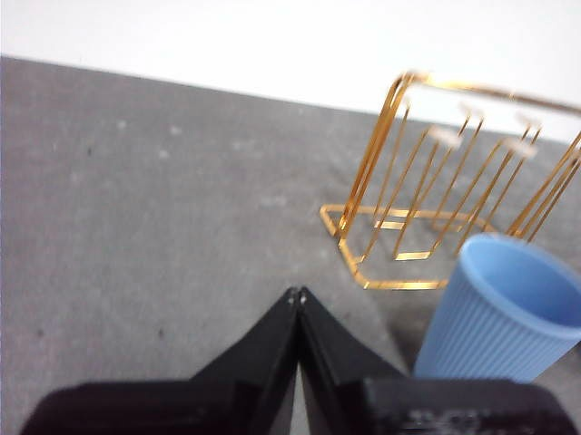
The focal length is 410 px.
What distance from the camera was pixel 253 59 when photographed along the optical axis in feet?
2.31

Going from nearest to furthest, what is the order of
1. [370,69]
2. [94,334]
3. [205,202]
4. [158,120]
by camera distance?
1. [94,334]
2. [205,202]
3. [158,120]
4. [370,69]

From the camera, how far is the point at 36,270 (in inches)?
11.64

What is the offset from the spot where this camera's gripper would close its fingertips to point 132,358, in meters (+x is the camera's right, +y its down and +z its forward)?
(-0.103, 0.061, 0.127)

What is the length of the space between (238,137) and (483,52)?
1.831ft

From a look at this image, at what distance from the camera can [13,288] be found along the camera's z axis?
0.28 metres

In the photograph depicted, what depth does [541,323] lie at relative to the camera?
213 millimetres

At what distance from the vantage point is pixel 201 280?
327 millimetres

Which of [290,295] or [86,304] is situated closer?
[290,295]

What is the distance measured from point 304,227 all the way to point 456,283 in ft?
0.64

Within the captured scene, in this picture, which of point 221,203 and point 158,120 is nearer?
point 221,203

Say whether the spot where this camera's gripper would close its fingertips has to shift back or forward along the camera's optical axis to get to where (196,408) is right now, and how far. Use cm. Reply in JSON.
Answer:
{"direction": "back", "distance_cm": 8.0}

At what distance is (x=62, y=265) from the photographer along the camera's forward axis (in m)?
0.30

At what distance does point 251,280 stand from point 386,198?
25.2cm

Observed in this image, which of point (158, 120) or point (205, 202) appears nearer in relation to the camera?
point (205, 202)

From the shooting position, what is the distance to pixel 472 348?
0.24 metres

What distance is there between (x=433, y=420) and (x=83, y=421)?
0.04 meters

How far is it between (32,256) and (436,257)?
1.213ft

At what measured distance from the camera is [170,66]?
2.176ft

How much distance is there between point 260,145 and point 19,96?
298mm

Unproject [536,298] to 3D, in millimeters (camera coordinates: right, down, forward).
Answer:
(161, 54, 279)

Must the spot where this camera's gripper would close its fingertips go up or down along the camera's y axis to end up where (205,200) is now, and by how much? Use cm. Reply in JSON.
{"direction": "up", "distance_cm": 4.5}

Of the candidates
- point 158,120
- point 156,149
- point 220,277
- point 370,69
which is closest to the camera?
point 220,277

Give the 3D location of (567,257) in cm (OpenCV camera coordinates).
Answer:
(33.6, 4.9, 51.4)

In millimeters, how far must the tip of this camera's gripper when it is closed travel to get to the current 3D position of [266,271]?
225

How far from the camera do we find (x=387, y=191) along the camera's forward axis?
21.36 inches

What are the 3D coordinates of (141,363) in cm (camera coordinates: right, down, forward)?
(-9.7, 9.1, 25.8)
